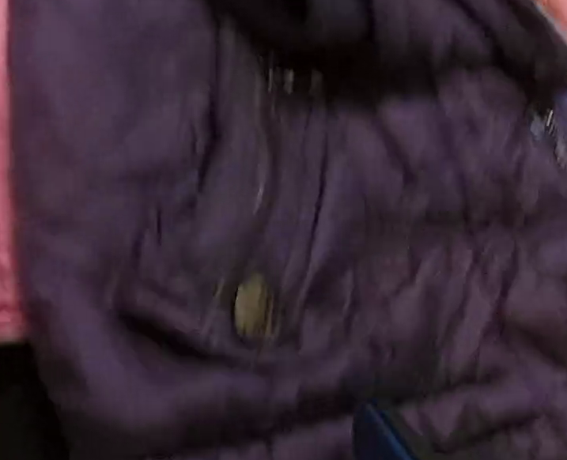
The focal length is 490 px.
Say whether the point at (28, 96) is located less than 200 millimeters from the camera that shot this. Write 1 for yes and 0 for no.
1
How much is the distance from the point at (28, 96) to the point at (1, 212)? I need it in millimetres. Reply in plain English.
Straight-line distance, the point at (28, 96) to the point at (1, 212): 34 millimeters.
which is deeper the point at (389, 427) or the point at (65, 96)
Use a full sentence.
Of the point at (389, 427) and the point at (65, 96), the more distant from the viewpoint is the point at (65, 96).
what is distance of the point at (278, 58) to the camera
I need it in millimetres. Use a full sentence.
The camera depth at the point at (278, 58) is 167 millimeters.
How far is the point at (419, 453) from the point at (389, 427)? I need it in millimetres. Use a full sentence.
A string stretched from the point at (419, 453) to the point at (389, 427) would measure 12 millimeters.
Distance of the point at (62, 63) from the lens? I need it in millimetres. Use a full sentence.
In camera coordinates, the point at (62, 63) has a depth of 122 millimeters.
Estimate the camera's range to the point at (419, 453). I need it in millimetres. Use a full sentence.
From where the picture was taken, the point at (419, 453) is about 88 millimeters away.
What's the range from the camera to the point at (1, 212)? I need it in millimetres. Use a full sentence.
The point at (1, 212) sits 113 millimeters from the camera.
